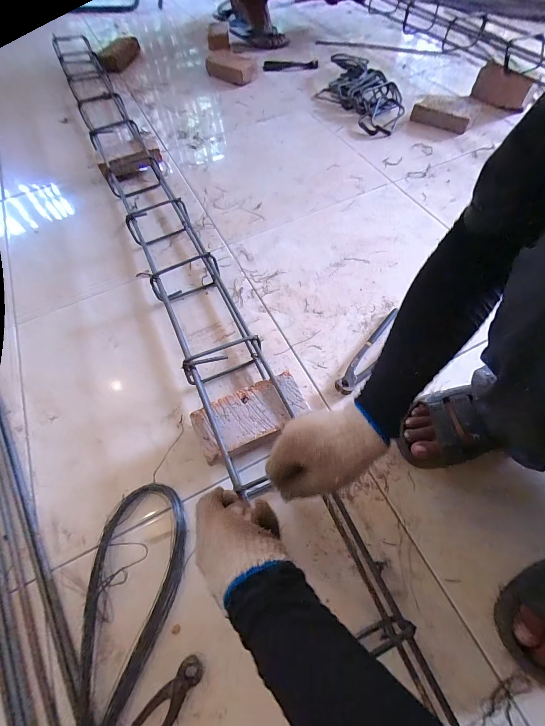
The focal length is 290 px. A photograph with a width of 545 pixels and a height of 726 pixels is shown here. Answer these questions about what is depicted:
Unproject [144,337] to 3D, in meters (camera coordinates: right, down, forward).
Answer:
(-0.271, -0.053, 0.618)

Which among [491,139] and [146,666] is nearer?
[146,666]

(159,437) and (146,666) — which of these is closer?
(146,666)

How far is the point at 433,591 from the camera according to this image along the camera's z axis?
15.46 inches

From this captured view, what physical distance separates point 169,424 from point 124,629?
28.0cm

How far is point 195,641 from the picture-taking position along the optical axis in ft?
1.242

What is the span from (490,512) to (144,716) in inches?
20.58

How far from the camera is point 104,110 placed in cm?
101.3

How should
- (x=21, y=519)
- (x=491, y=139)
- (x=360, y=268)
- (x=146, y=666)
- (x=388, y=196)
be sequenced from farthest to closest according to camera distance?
(x=491, y=139) > (x=388, y=196) > (x=360, y=268) > (x=21, y=519) > (x=146, y=666)

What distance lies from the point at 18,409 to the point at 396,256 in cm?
85.5

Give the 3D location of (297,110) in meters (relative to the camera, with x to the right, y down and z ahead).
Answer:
(0.089, -0.911, 1.046)

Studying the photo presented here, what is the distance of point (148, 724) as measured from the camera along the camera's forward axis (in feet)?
1.112

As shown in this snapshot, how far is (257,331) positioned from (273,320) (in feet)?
0.140

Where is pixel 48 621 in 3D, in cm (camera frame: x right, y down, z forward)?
(-30.3, 35.1, 39.4)

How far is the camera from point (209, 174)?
2.894ft

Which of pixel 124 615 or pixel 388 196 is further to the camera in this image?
pixel 388 196

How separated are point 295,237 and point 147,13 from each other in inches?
78.47

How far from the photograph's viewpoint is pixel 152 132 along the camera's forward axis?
99.6 cm

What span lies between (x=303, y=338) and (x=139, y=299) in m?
0.384

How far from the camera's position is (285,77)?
1.189 metres

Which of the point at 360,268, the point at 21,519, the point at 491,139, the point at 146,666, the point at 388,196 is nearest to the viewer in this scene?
the point at 146,666

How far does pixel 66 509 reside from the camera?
18.16 inches

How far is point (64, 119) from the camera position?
41.33 inches
